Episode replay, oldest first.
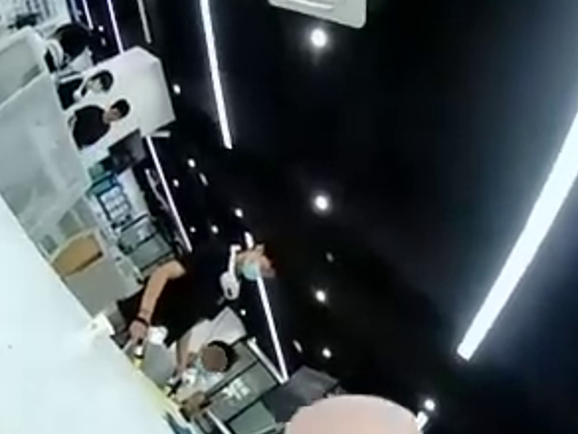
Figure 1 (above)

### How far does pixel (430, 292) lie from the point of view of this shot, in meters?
3.23m

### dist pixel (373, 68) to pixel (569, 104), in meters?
1.34m

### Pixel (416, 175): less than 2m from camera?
no

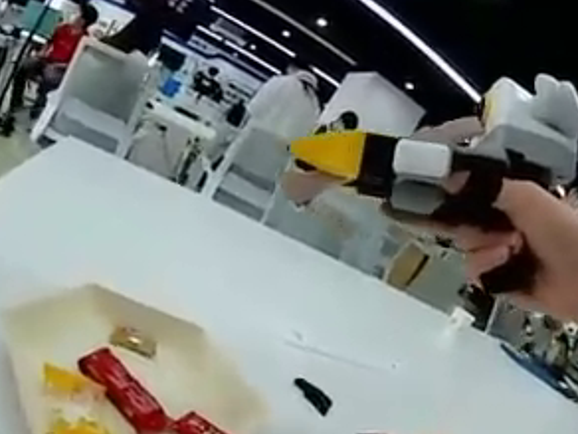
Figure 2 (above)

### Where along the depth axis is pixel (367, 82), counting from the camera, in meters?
5.77m

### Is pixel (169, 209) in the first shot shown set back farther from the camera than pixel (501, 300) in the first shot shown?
yes

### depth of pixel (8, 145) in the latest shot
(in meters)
2.85m

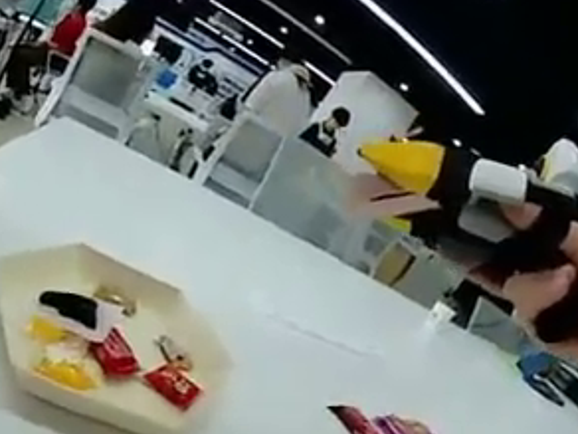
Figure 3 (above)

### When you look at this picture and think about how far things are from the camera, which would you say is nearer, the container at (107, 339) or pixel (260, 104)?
the container at (107, 339)

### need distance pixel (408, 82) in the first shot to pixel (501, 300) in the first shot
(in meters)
1.48m

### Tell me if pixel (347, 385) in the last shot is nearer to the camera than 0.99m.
yes

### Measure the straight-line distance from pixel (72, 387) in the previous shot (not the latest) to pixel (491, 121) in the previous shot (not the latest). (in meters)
0.33m

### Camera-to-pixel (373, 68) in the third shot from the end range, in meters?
2.68m

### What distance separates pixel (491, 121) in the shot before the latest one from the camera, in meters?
0.25m

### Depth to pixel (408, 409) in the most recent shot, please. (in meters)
0.54m

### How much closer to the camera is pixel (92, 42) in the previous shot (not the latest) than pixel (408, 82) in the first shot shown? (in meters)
0.81m

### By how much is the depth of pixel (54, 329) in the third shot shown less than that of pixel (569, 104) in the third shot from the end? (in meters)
1.42m

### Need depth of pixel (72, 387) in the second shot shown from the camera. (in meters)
0.24m

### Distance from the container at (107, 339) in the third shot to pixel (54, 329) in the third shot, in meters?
0.04m

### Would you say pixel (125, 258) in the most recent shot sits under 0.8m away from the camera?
yes

